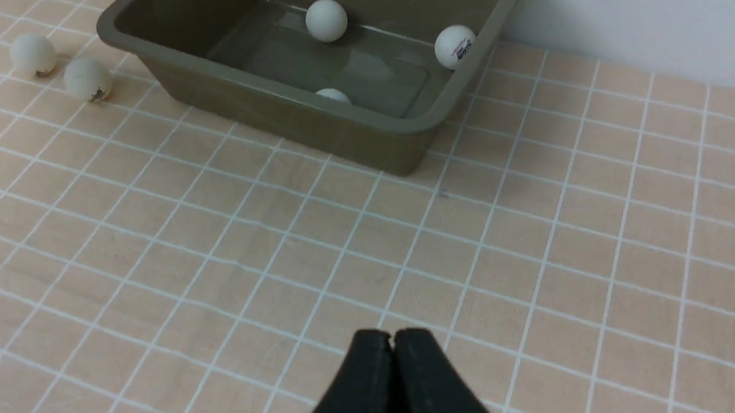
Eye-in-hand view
Straight-line distance, the surface at (155, 42) to the surface at (257, 129): 118 millimeters.
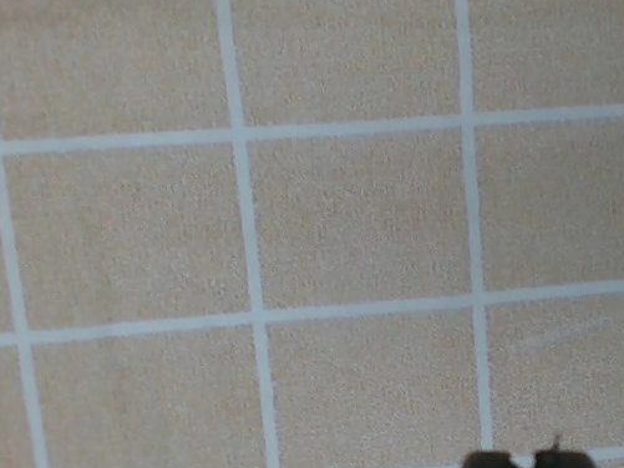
Straight-line distance, the surface at (54, 133) to the surface at (97, 167): 10 millimeters.
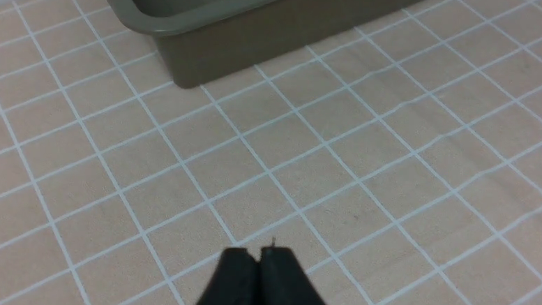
Straight-line distance, the surface at (72, 183) to the surface at (47, 36): 163 millimeters.
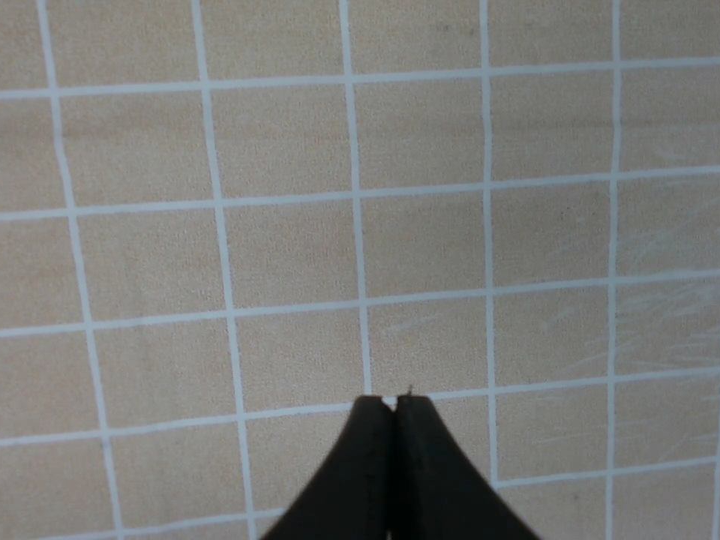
Straight-line distance, the surface at (12, 459) to the surface at (466, 358): 163 millimeters.
